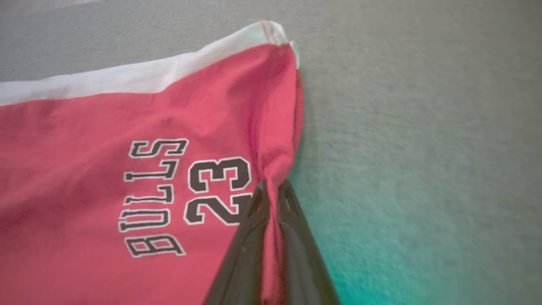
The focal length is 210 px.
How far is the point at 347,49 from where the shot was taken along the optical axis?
0.148m

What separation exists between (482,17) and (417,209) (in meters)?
0.178

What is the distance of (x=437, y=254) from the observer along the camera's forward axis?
0.311 feet

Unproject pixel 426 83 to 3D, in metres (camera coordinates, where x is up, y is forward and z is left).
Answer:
(0.055, 0.129, -0.098)

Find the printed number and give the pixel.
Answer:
(219, 169)

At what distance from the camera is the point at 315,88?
0.136 meters

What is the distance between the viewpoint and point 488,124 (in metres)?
0.115

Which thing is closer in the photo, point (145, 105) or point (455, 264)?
point (455, 264)

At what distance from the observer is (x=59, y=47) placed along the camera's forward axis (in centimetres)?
20.3

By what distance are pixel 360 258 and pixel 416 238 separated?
29 millimetres

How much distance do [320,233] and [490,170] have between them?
0.315 feet

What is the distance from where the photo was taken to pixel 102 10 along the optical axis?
8.84 inches

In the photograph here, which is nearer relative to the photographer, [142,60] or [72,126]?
[72,126]

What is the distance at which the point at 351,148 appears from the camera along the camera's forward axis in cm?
11.7

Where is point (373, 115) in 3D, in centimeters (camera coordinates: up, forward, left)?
(3.2, 12.3, -6.1)

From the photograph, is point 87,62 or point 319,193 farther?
point 87,62

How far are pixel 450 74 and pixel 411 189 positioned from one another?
8.8cm

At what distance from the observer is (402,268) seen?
0.094 m
